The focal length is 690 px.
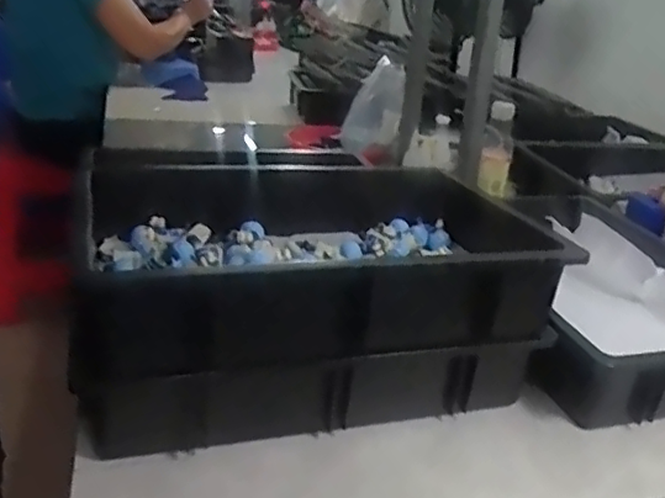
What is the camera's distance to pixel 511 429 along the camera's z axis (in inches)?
26.45

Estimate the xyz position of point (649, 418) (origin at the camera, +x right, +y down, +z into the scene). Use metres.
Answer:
(0.319, 0.171, 0.679)

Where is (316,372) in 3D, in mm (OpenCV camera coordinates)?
(-14, 108, 601)

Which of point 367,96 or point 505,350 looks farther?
point 367,96

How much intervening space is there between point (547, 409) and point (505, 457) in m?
0.097

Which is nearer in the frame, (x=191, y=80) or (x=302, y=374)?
(x=302, y=374)

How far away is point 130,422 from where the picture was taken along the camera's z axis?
1.906ft

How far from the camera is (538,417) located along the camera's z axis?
693mm

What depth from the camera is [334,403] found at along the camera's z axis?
2.060 feet

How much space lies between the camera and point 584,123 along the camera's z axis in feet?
5.574

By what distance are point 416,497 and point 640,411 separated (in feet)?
0.876

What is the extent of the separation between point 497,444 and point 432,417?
0.067m

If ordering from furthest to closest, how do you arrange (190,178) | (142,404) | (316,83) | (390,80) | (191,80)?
(191,80), (316,83), (390,80), (190,178), (142,404)

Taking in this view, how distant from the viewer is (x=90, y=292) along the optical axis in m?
0.496

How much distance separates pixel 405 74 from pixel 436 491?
3.522ft

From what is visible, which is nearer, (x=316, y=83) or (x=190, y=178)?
(x=190, y=178)

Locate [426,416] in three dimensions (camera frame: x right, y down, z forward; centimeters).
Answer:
(9.2, 16.3, 66.8)

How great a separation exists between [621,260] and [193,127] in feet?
4.340

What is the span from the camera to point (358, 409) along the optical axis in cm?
64.0

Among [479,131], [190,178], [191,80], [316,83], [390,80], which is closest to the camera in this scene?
[190,178]

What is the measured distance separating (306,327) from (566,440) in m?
0.300

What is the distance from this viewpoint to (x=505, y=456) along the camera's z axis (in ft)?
2.077

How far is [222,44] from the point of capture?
2391 millimetres
